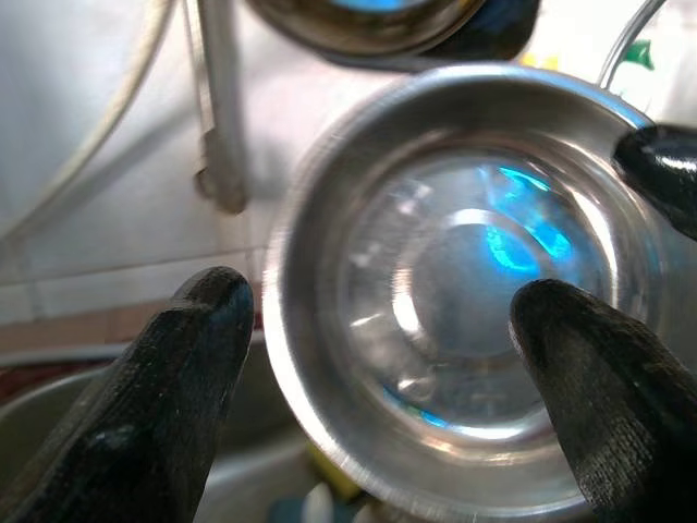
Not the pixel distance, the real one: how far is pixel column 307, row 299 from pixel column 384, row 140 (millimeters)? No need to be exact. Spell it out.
fifty-eight millimetres
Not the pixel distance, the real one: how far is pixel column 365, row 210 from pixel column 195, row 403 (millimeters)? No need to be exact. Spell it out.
ninety-eight millimetres
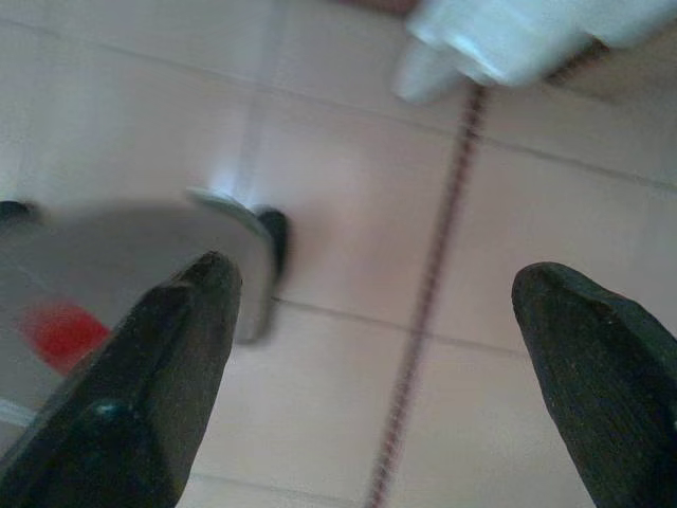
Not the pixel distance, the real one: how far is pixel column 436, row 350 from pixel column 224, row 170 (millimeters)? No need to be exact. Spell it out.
four hundred sixteen millimetres
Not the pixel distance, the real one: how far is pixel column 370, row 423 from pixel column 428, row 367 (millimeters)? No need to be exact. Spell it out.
one hundred twenty-seven millimetres
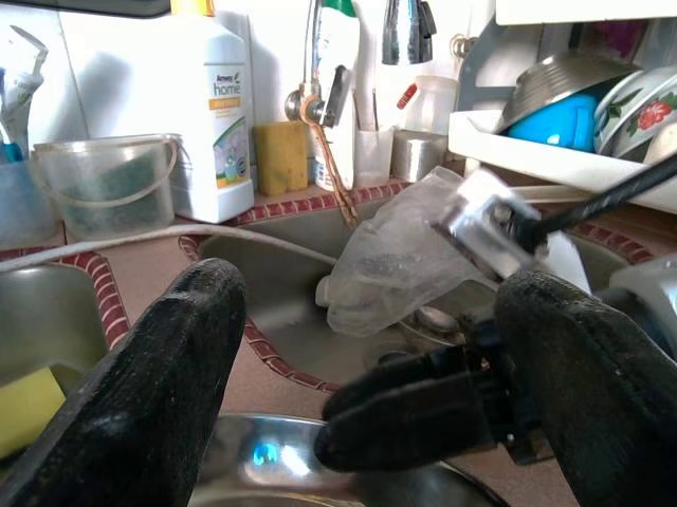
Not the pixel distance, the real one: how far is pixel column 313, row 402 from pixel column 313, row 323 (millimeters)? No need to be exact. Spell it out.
three hundred forty-two millimetres
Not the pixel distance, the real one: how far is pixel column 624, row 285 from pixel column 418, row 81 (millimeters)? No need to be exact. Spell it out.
five hundred forty-one millimetres
